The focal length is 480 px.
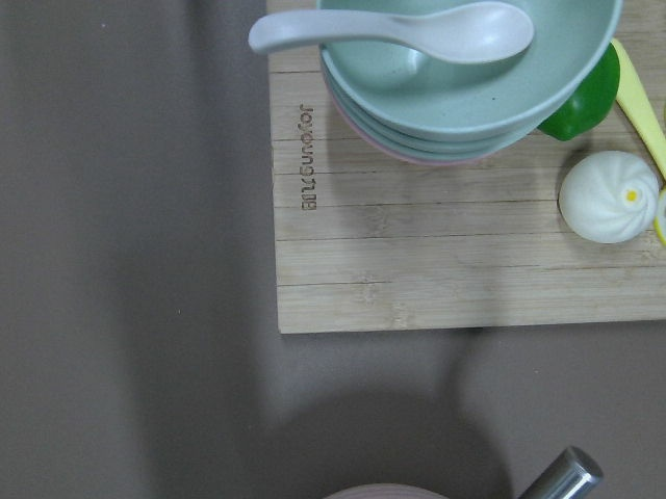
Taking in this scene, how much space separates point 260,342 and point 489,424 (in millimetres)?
172

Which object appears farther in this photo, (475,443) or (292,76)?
(475,443)

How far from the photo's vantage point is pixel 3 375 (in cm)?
33.6

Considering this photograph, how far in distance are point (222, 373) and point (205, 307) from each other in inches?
1.90

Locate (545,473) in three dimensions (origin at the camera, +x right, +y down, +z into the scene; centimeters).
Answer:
(9.9, 10.6, 22.5)

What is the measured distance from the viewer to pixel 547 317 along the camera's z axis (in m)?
0.329

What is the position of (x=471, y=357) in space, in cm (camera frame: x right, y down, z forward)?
(9.7, 7.7, 33.8)

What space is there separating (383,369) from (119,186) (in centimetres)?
22.3

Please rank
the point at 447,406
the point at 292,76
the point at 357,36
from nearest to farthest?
the point at 357,36 < the point at 292,76 < the point at 447,406

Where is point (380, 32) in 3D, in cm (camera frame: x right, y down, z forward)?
(2.2, -10.2, 22.7)

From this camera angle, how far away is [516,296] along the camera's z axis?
0.328 m

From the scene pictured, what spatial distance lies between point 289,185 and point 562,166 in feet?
0.603

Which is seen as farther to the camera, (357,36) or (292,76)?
(292,76)

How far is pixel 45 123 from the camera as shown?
0.330 meters

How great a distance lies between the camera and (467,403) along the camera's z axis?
339 mm

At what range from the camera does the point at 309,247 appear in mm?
323

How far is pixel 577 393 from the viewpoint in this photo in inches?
13.36

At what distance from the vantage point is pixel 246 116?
1.084 feet

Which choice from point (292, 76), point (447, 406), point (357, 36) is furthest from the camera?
point (447, 406)

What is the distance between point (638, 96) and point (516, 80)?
0.124 metres

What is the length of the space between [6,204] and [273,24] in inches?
9.49

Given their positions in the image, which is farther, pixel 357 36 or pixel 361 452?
pixel 361 452

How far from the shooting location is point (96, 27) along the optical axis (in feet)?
1.075
